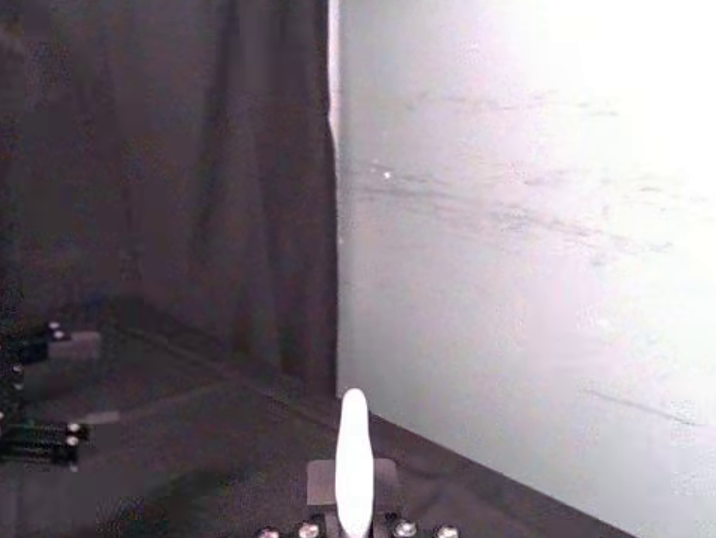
Input: What's nearer the camera in this picture, the point at (354, 451) or pixel (98, 330)?
Output: point at (354, 451)
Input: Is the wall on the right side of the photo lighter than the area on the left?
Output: Yes, it is
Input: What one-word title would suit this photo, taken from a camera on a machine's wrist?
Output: Robotics
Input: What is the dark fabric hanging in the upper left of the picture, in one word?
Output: Curtain
